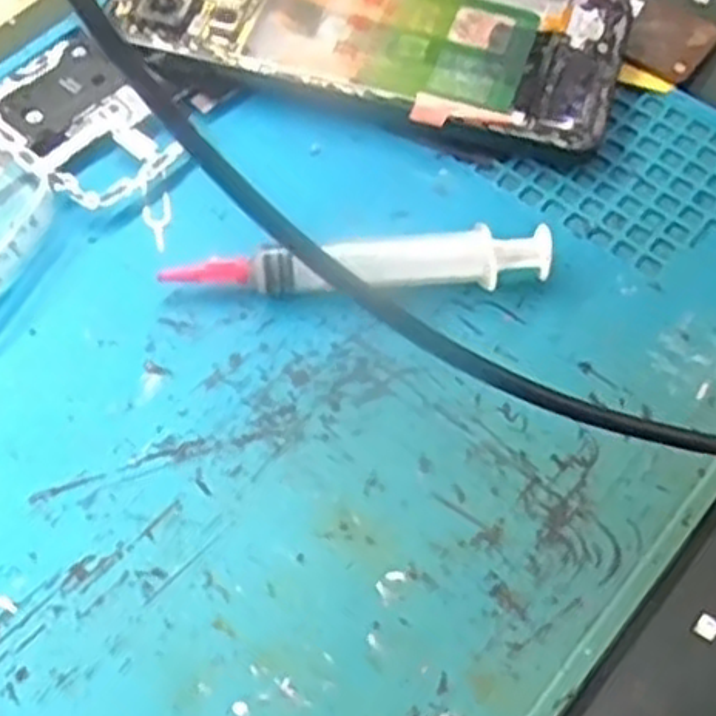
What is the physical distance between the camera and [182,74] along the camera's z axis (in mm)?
311

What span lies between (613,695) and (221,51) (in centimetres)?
21.7

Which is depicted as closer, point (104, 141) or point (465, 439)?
point (465, 439)

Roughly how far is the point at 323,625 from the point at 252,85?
0.17 m

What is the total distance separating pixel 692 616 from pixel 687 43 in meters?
0.19

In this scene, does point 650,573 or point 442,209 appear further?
point 442,209

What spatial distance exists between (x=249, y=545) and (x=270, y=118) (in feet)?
0.46

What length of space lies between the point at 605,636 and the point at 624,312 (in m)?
0.09

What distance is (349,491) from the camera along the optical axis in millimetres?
242

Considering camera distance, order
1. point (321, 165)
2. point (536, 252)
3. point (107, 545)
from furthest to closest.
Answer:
point (321, 165)
point (536, 252)
point (107, 545)

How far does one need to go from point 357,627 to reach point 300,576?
0.02 metres

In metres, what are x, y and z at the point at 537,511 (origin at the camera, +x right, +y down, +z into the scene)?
(0.044, 0.038, 0.243)

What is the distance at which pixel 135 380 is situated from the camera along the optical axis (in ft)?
0.84

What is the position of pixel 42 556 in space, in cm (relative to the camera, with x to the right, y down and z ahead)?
(-7.6, 4.8, 22.8)

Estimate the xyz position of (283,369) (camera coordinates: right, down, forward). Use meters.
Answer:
(-0.020, 0.003, 0.262)

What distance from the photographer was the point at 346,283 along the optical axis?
212 mm

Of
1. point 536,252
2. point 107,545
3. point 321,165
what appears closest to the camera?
point 107,545

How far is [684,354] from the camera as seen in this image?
0.887ft

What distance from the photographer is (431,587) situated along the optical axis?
0.755ft

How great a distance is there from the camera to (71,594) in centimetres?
22.4

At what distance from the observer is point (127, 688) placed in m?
0.21

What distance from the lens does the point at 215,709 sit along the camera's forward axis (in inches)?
8.31

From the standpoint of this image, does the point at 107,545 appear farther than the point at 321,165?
No
